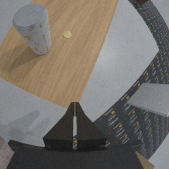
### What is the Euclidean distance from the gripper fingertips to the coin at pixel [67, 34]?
The separation between the fingertips and the coin at pixel [67, 34] measures 196mm.

